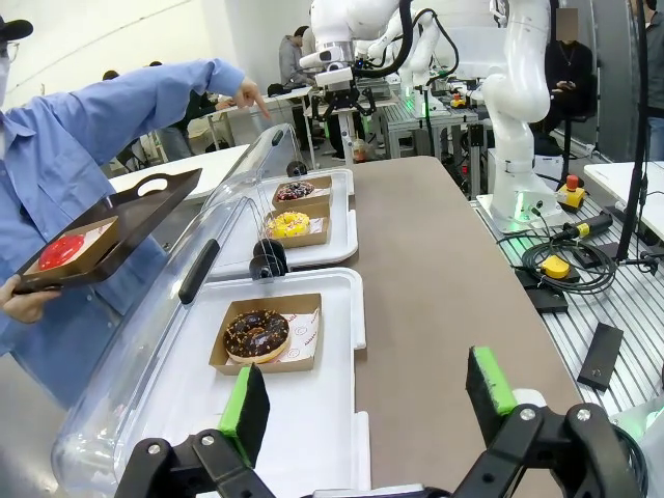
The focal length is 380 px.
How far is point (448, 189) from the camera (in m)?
0.866
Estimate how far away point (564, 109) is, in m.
2.275
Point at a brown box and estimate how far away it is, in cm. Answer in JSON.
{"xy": [303, 303], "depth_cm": 55.1}
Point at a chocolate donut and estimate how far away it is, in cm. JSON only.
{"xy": [256, 336], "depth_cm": 49.2}
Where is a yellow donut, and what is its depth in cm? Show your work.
Location: (288, 223)
Endpoints: (267, 226), (310, 222)
Size in pixels = √((310 − 267)² + (226 − 222)²) = 43 px
True size ≈ 8.7 cm
Depth = focal length × true size / size in pixels = 380 × 8.7 / 43 = 76.9 cm
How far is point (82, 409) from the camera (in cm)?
24.2
